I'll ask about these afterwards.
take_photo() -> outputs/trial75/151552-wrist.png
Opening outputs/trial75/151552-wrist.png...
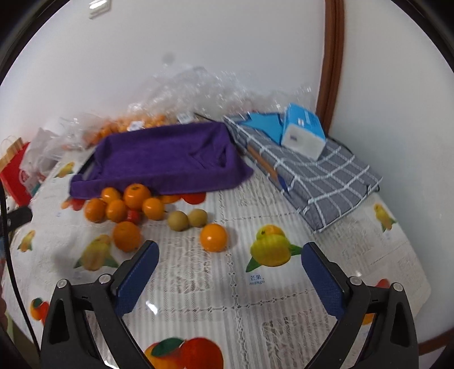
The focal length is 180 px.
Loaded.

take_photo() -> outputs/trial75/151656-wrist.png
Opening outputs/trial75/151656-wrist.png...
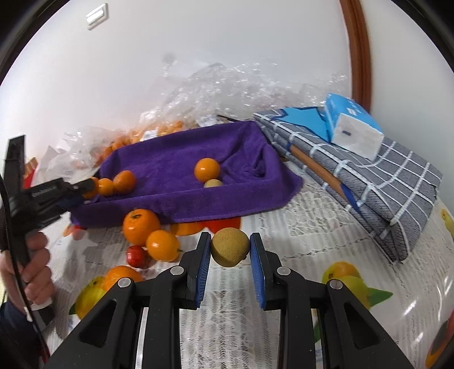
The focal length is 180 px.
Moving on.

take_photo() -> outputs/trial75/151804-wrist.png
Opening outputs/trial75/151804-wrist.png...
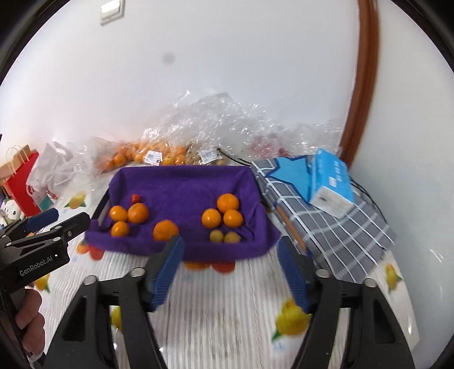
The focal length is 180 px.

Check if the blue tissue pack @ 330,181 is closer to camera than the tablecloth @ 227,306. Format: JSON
{"result": false}
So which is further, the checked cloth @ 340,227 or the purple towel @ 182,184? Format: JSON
{"result": "purple towel"}
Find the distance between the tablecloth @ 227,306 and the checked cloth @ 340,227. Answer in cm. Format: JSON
{"result_cm": 26.6}
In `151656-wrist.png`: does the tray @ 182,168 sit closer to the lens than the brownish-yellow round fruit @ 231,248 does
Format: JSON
{"result": false}
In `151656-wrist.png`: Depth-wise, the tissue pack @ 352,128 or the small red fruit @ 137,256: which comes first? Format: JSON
{"result": "small red fruit"}
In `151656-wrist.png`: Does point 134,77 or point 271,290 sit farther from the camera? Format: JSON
{"result": "point 134,77"}
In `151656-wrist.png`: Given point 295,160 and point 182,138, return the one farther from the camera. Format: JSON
{"result": "point 182,138"}
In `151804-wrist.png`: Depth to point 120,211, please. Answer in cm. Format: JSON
{"result_cm": 29.1}
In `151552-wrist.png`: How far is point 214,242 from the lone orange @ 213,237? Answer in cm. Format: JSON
{"result_cm": 0.6}
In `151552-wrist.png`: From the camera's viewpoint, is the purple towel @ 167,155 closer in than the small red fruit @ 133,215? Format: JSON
{"result": false}
